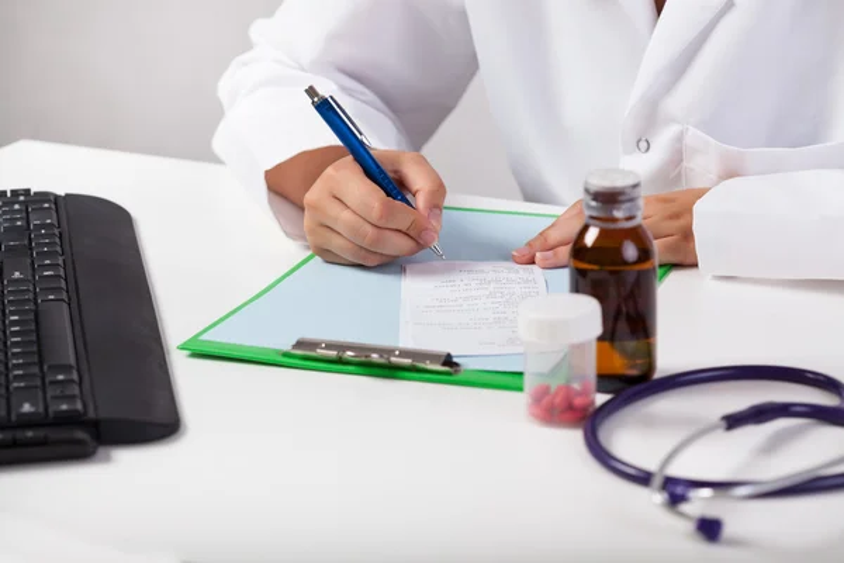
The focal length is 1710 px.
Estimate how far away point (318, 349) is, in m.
0.95
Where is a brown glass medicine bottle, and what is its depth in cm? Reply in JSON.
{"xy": [619, 276], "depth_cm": 89.3}
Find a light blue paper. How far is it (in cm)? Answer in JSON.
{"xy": [377, 292], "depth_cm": 105.0}
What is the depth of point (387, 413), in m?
0.90
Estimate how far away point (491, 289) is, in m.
1.04
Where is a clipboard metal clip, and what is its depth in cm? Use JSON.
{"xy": [376, 355], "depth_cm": 94.1}
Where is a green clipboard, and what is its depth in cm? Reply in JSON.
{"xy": [359, 363], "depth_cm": 94.7}
